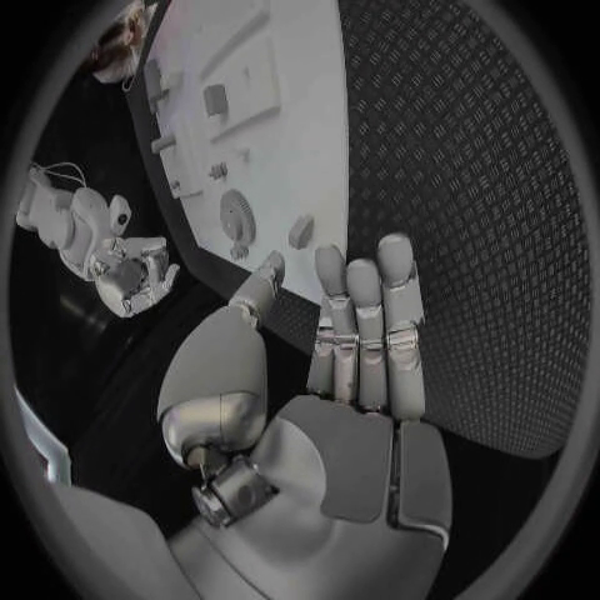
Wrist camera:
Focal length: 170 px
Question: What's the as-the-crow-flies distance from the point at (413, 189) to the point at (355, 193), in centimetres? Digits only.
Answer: 4.1

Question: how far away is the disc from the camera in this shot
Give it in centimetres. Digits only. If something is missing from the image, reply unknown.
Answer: 18.0

